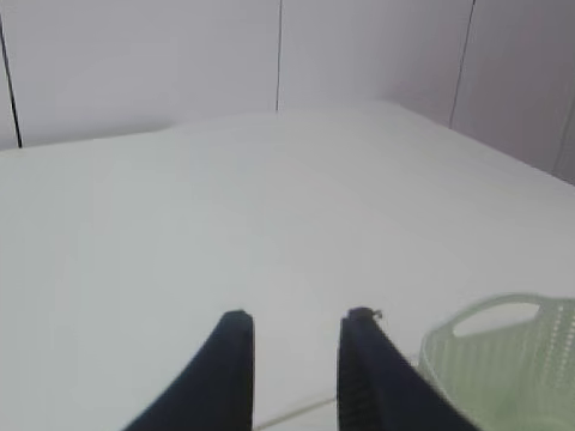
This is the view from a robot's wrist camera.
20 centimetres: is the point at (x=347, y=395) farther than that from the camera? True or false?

False.

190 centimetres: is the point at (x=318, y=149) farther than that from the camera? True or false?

False.

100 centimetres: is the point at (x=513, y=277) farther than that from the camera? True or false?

False.

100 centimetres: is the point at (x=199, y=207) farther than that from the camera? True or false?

False.

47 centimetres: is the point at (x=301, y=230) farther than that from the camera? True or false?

True.

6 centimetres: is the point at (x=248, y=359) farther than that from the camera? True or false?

True.

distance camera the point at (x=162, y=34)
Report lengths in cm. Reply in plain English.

The camera is 84.2 centimetres from the point at (x=162, y=34).

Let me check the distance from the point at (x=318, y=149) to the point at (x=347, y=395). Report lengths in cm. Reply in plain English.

That's roughly 75.2 centimetres.

